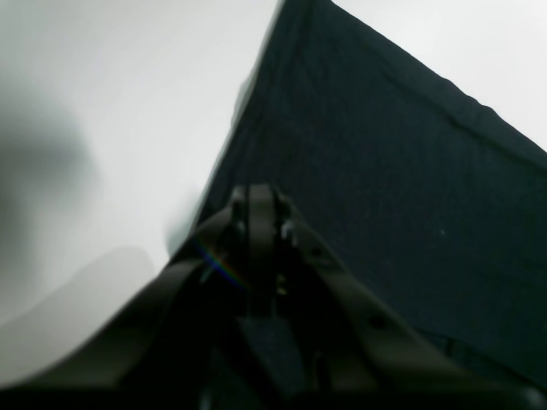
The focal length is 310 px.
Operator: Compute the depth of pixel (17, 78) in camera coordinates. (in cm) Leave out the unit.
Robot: 17.4
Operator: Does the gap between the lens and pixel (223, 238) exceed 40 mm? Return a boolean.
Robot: True
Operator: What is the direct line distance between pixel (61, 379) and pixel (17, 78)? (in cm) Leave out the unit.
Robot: 20.1
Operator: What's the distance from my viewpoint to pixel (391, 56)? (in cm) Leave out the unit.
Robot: 29.7
